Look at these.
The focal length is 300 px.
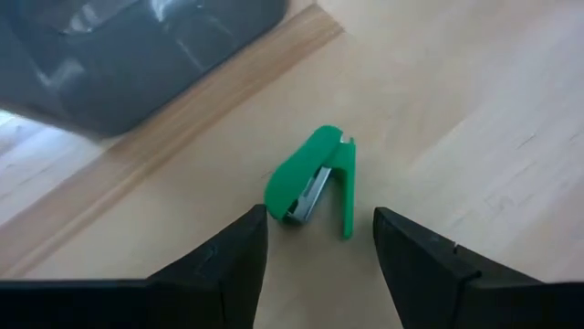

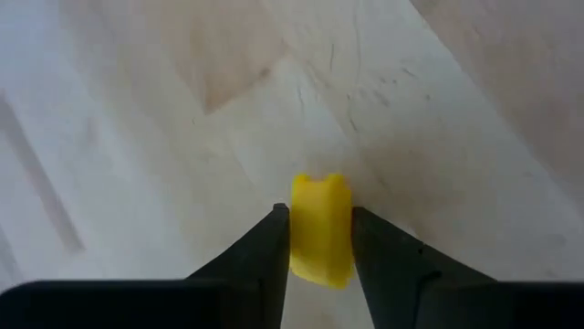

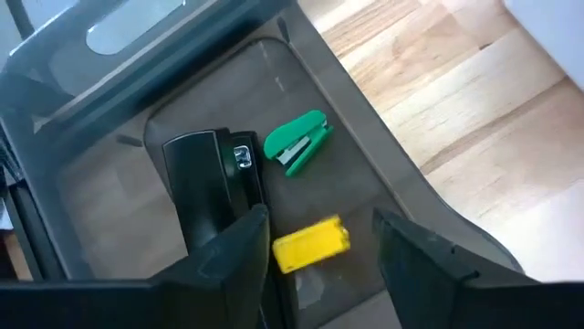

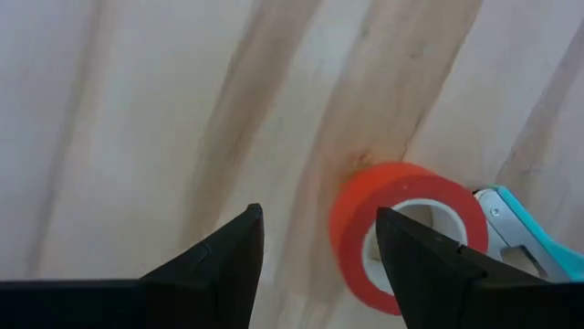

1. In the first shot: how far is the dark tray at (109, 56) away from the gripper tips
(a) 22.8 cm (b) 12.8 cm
b
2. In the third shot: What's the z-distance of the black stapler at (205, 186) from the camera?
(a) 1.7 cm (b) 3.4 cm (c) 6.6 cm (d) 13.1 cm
d
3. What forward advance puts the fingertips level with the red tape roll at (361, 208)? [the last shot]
0.6 cm
